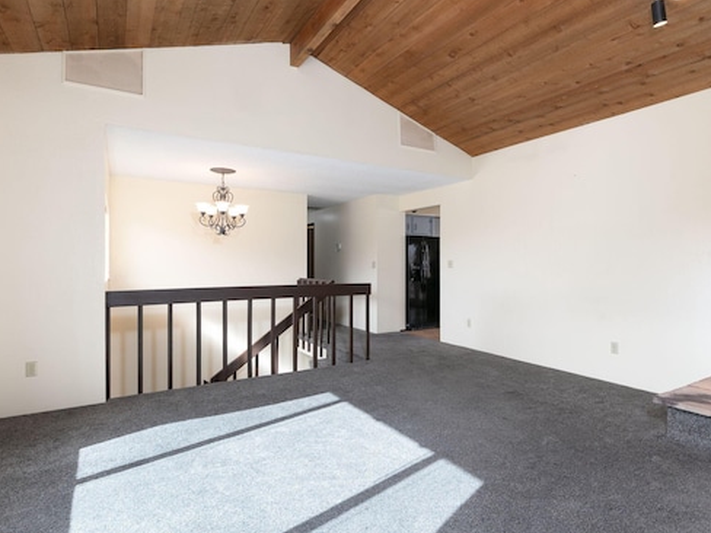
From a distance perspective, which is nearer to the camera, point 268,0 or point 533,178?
point 268,0

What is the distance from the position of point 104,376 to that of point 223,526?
7.51 feet

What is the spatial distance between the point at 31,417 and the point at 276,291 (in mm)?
2188

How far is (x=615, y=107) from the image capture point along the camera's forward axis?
3.75 m

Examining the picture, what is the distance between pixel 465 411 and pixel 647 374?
73.4 inches

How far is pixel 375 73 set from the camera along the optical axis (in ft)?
14.6

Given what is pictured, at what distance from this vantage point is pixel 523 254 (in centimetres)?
487

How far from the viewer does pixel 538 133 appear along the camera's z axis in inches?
179

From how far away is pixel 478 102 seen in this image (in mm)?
4362

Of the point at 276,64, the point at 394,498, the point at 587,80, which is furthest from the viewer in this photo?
the point at 276,64

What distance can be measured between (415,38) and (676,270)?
10.2 ft

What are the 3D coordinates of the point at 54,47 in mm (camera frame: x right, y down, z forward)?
(-2265, -1667, 3367)

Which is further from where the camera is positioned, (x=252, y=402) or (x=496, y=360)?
(x=496, y=360)

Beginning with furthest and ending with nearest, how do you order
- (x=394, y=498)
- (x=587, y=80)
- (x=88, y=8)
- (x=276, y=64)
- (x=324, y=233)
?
(x=324, y=233) → (x=276, y=64) → (x=587, y=80) → (x=88, y=8) → (x=394, y=498)

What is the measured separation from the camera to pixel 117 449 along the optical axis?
275cm

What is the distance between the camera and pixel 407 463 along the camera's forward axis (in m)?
2.44

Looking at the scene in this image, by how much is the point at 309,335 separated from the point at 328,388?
250cm

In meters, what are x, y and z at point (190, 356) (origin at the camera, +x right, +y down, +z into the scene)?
(-2.29, 1.25, 6.16)

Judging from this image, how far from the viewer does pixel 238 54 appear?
408 centimetres

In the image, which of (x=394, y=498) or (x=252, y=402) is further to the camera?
(x=252, y=402)

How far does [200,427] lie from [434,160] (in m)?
3.91

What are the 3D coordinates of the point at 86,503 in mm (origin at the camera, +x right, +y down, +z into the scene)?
(-1279, 1135, 2154)

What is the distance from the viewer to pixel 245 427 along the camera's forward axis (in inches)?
121
